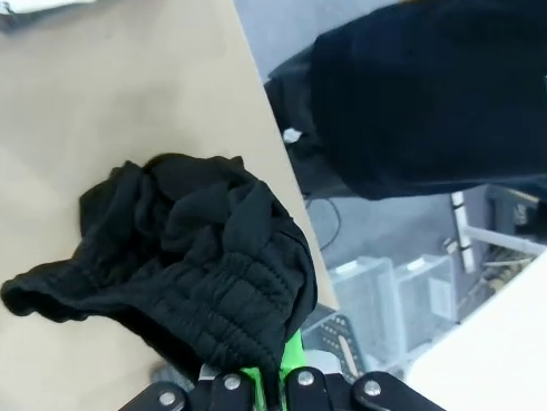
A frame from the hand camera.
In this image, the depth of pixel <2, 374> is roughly 18.5 in.
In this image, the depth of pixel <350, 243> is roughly 68.8 in.
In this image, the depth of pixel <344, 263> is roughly 68.6 in.
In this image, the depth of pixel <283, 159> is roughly 24.2 in.
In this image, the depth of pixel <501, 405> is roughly 37.4 in.
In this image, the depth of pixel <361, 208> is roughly 69.3 in.
